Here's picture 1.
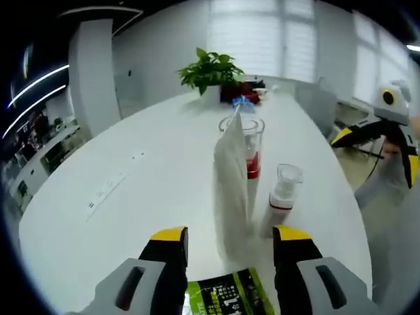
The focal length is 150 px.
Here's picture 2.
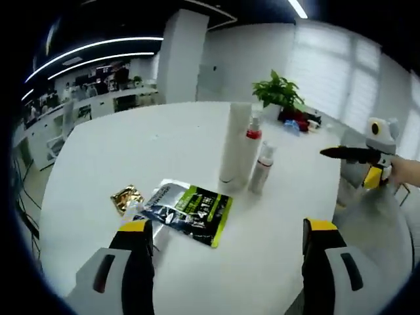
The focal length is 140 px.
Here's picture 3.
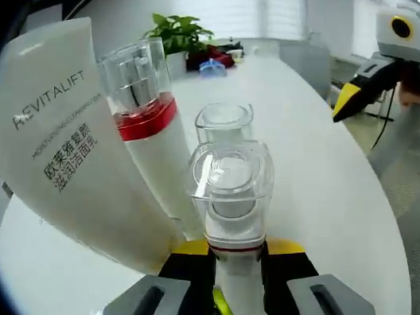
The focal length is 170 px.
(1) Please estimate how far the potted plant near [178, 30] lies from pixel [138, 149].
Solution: 0.844m
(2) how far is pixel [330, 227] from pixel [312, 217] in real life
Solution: 0.024m
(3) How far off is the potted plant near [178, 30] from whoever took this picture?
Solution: 0.643m
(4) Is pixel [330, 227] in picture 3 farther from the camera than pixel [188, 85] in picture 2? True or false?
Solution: false
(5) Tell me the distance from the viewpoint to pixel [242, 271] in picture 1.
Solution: 0.146m
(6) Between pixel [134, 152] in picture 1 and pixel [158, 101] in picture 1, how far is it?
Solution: 2.402m
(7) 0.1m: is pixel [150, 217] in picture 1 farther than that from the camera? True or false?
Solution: true
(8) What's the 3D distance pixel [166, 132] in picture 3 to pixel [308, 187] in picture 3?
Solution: 0.176m
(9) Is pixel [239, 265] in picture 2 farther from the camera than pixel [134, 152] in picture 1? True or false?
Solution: false
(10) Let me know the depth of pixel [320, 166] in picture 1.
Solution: 0.307m
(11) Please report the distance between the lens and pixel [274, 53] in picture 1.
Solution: 1.547m
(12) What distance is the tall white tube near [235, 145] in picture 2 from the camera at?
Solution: 0.235m
